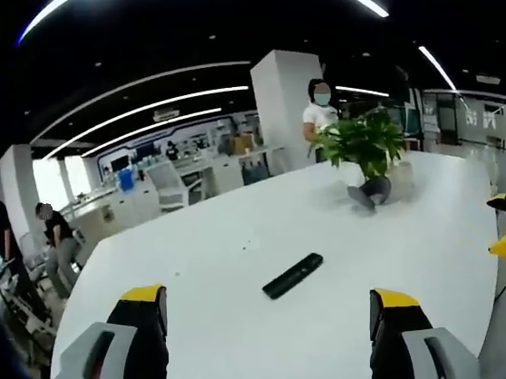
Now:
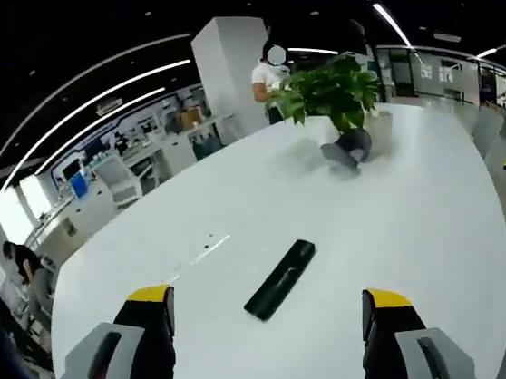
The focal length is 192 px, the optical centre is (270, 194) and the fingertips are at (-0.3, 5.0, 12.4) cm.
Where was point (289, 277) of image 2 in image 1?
[300, 275]
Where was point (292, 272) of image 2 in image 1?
[304, 272]
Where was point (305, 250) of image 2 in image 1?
[315, 260]
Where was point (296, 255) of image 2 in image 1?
[309, 262]
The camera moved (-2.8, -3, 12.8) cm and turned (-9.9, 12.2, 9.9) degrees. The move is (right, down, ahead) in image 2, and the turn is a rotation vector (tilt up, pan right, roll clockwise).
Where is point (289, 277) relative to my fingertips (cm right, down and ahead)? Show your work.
Match in image 1: (300, 275)
Lens distortion: small
Corrected for the turn = (300, 275) rotated by (9.9, -12.2, -9.9) degrees = (268, 235)
Disparity in y = 235 − 277 = -42 px
Pixels from centre = 235 − 194 = 41 px
Depth = (focal length × move down − pixels from centre × move ahead) ÷ disparity = (192 × (-3) − 41 × 12.8) ÷ (-42) = (-576 − 524.8) ÷ (-42) = -1100.8 ÷ (-42) = 26.2 cm
Right of the camera ≈ 2.8 cm
Down from the camera ≈ 12.2 cm
From the fingertips = (right, down, depth) − fingertips = (2.8, 12.2, 26.2) − (-0.3, 5.0, 12.4) = (3.1, 7.2, 13.8) cm
Between the fingers? no
